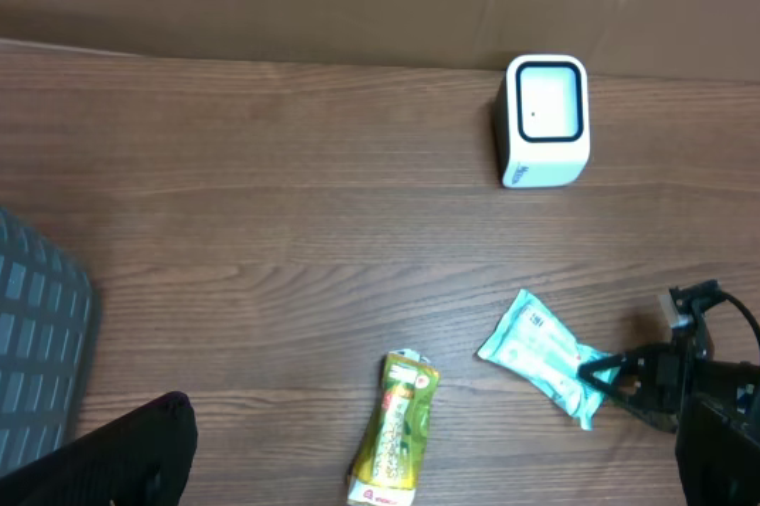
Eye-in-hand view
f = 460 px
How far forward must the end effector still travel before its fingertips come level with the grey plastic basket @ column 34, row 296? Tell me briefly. Roughly 21.0 centimeters.
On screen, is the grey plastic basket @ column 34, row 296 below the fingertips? No.
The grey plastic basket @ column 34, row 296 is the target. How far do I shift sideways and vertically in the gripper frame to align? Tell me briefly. You'd move 28.5 centimeters to the left and 9.8 centimeters down.
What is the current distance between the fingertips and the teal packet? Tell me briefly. My estimate: 38.9 centimeters.
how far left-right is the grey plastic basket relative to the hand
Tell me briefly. 28.5 centimeters to the left.
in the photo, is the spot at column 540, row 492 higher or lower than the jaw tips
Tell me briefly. In the photo, the spot at column 540, row 492 appears lower than the jaw tips.
